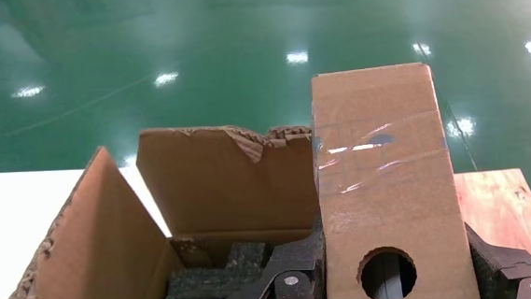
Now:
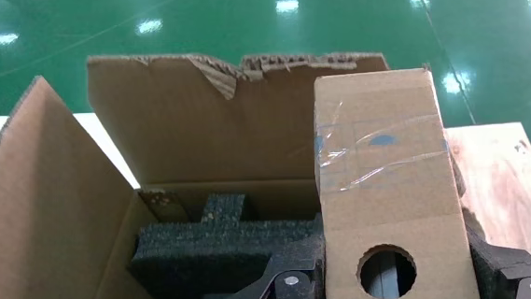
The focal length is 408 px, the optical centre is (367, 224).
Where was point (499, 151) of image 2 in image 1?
[500, 196]
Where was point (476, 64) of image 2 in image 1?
[476, 113]
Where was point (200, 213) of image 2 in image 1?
[225, 260]
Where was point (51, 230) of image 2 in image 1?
[102, 276]
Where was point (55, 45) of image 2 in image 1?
[84, 99]
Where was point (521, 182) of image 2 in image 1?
[522, 226]
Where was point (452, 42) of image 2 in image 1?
[452, 93]
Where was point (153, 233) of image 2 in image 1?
[183, 277]
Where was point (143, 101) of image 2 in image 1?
[182, 164]
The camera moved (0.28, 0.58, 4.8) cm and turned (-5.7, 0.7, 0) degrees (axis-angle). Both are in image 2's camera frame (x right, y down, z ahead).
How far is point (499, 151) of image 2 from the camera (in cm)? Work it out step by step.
Same point in image 1: (500, 196)
Lens distortion: small
Corrected for the turn = (500, 196) rotated by (5.7, -0.7, 0) degrees = (496, 155)
Disparity in y = 155 - 151 = 4 px, too small to triangulate
Depth ≈ 134.4 cm
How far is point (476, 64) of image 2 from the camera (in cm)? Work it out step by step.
Same point in image 1: (476, 113)
Lens distortion: small
Corrected for the turn = (476, 113) rotated by (5.7, -0.7, 0) degrees = (474, 68)
Disparity in y = 68 - 64 = 4 px, too small to triangulate
Depth ≈ 166.6 cm
